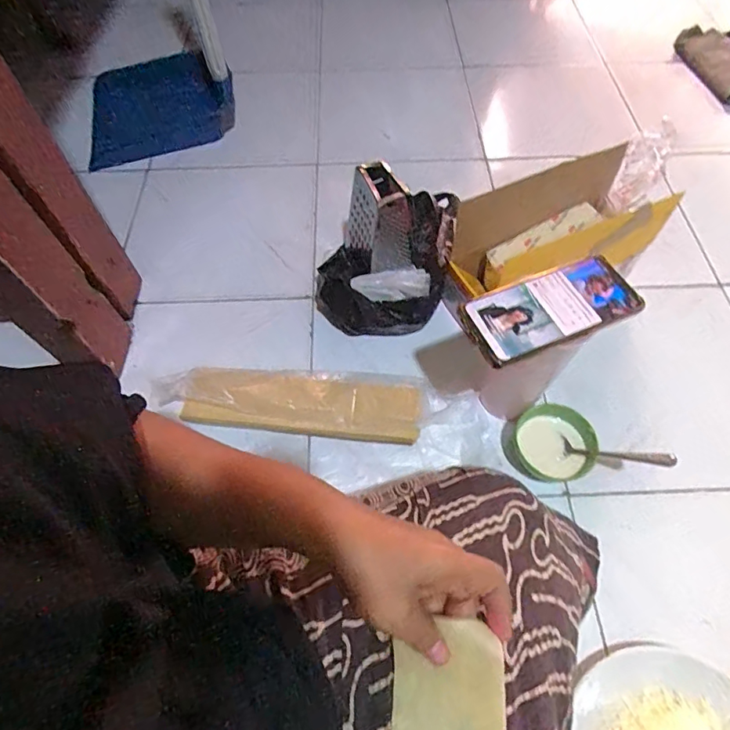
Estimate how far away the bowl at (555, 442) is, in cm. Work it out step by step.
Edge pixels: (512, 441), (598, 441)
Actual span across the view: about 10.3 cm
Apparent span = 598 - 512 = 86 px
Focal length: about 490 px
Distance = focal length * actual span / apparent span = 490 * 10.3 / 86 = 58.7 cm
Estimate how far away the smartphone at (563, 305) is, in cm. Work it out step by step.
Edge pixels: (469, 337), (626, 281)
Actual span across the view: about 15.9 cm
Apparent span = sqrt((626 - 469)^2 + (337 - 281)^2) = 167 px
Distance = focal length * actual span / apparent span = 490 * 15.9 / 167 = 46.7 cm
